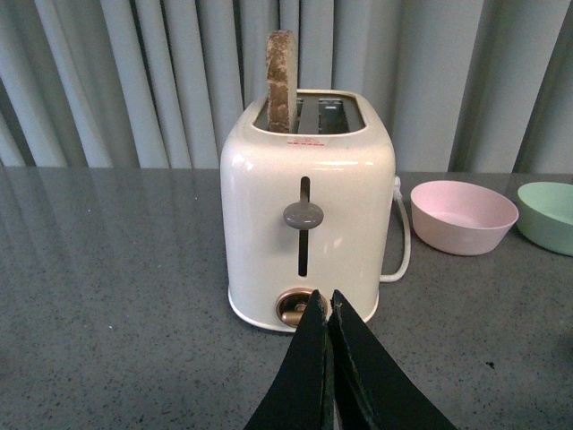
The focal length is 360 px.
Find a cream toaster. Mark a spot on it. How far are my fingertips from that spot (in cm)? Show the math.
Where the fingertips would meet: pixel (317, 295), depth ≈ 10.2 cm
Cream toaster: pixel (307, 193), depth ≈ 22.6 cm
Ahead = object depth − fingertip depth = 22.6 − 10.2 = 12.4 cm
Right of the fingertips ≈ 0.4 cm
Down from the fingertips ≈ -3.8 cm
Straight-line distance = √(ahead² + right² + down²) = √(12.4² + 0.4² + (-3.8)²) = 13.0 cm
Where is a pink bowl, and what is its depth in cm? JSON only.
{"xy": [480, 215], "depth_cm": 44.5}
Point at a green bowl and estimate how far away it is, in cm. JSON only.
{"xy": [543, 202], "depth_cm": 46.3}
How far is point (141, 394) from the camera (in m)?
0.25
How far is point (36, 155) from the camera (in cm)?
61.2
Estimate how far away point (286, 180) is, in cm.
22.4
